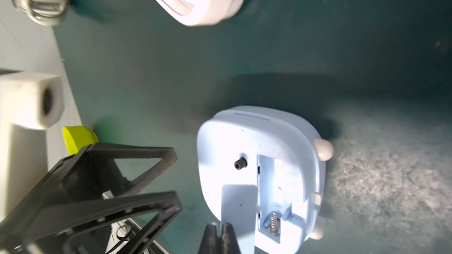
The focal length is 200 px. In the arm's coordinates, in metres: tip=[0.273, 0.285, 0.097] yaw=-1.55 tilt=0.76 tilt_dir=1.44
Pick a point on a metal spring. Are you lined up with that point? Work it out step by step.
Metal spring: at (274, 224)
Spot straight below the gripper: (269, 185)
Gap right in the picture ~ 0.005 m
Gap up in the picture ~ -0.026 m
Picture right, in the arm's axes = (cos(yaw), sin(yaw)) = (cos(-1.55), sin(-1.55)) = (0.021, -1.000)
Picture up, in the arm's axes = (-sin(yaw), cos(yaw)) = (1.000, 0.021)
Move = gap right * picture right + gap up * picture up = 0.005 * (0.021, -1.000) + (-0.026) * (1.000, 0.021) = (-0.026, -0.006) m
Target = tip + move = (0.273, 0.285) + (-0.026, -0.006) = (0.247, 0.279) m
Length of the move = sqrt((-0.026)**2 + (-0.006)**2) = 0.027 m
Lined up (within 0.02 m)? 0.027 >= 0.02, so no
